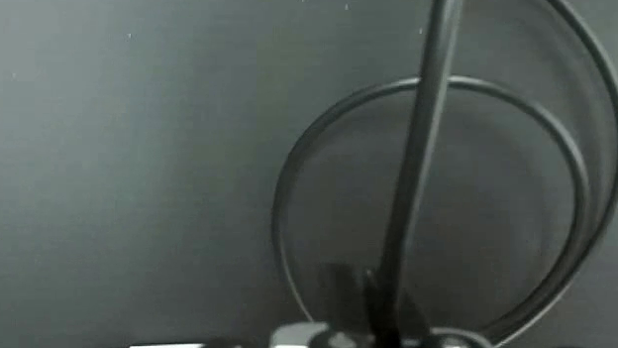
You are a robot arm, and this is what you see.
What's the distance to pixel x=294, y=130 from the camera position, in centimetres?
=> 30.5 centimetres
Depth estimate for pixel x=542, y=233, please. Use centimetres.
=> 33.6 centimetres
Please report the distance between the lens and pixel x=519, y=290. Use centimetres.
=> 34.2 centimetres
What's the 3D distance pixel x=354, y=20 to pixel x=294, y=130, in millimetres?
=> 49 millimetres
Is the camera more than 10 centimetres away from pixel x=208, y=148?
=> yep
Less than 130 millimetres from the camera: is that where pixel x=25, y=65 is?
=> nope
